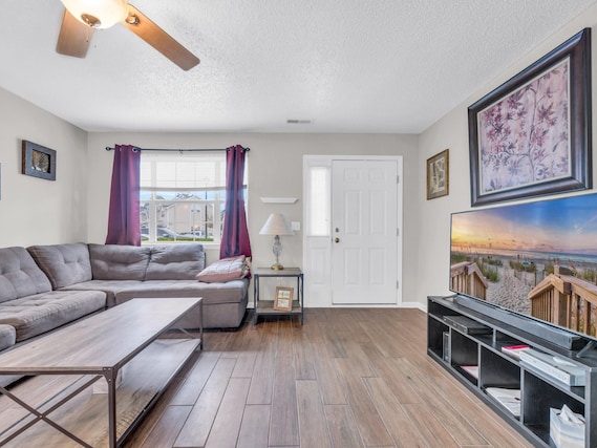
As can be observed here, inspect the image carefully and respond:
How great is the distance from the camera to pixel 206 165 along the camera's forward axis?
418 cm

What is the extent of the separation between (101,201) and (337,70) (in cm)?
351

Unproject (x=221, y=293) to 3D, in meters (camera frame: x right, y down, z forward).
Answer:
(-0.81, 0.73, 3.12)

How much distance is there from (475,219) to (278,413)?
199 centimetres

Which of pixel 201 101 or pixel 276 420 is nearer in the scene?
pixel 276 420

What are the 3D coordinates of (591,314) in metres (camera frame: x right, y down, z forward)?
(1.41, 0.43, 1.52)

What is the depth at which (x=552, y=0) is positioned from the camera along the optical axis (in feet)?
6.03

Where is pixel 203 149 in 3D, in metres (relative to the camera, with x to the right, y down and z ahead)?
(-1.32, -1.02, 4.06)

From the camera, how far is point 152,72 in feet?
8.22

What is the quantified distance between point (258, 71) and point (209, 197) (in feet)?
6.94

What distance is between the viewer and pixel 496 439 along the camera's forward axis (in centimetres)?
165

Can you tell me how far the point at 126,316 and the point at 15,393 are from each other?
2.73 ft

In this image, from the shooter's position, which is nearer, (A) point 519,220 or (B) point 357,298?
(A) point 519,220

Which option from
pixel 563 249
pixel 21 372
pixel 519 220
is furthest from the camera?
pixel 519 220

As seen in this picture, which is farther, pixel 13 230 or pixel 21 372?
pixel 13 230

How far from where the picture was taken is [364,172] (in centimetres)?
422

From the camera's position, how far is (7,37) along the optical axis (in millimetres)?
2010

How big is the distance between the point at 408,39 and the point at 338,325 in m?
2.77

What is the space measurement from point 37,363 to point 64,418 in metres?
0.59

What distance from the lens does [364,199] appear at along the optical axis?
13.8 feet

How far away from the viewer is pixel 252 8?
1.81 meters

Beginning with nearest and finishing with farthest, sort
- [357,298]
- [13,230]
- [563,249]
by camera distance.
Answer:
1. [563,249]
2. [13,230]
3. [357,298]

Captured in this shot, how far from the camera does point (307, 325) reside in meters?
3.42
